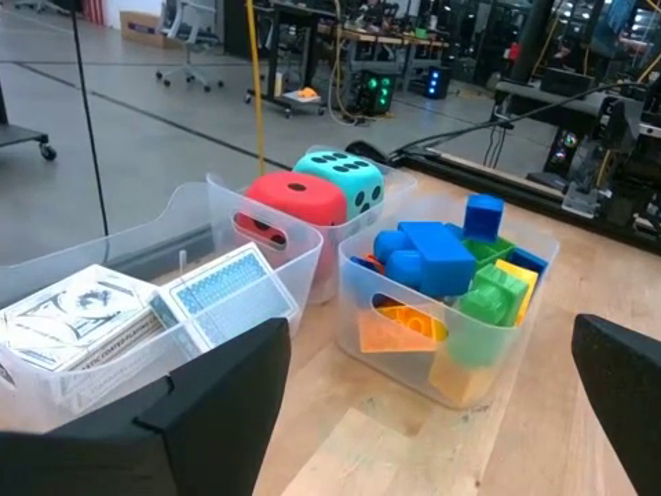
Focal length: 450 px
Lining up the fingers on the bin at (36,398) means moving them 7.2 inches to the left and 3.4 inches down.
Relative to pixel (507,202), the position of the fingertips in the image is lower.
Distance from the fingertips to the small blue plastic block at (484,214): 10.8 inches.
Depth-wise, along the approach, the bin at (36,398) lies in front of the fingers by 3.2 inches.
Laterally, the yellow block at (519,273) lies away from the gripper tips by 3.5 inches to the right.
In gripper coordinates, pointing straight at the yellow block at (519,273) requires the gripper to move down.
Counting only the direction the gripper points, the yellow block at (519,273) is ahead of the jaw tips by 8.5 inches.
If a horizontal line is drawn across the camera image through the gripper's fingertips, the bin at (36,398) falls below it.
